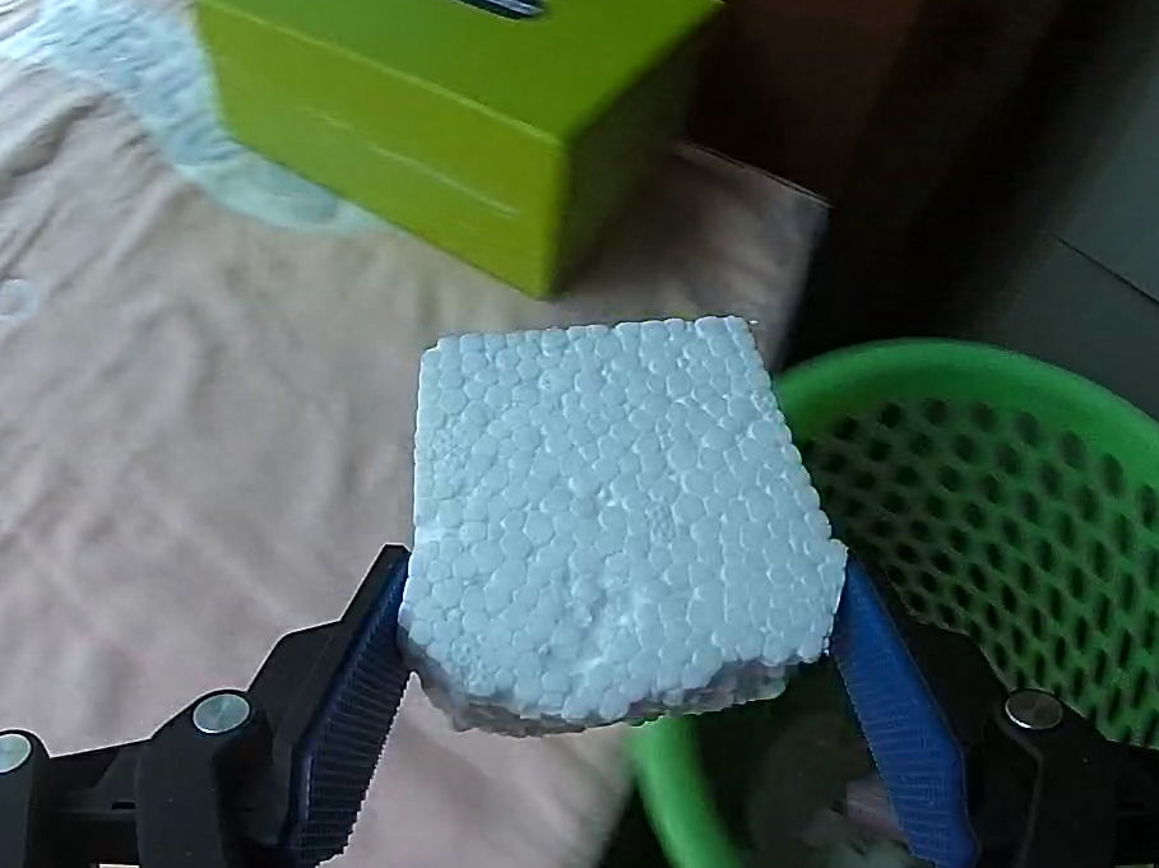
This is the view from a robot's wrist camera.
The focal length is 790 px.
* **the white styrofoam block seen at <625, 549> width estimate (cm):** 5.8
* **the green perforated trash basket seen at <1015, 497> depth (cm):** 33.2
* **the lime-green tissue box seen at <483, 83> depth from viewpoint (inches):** 10.5
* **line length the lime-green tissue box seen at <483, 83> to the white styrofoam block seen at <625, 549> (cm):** 21.2
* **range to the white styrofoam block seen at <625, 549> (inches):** 4.1
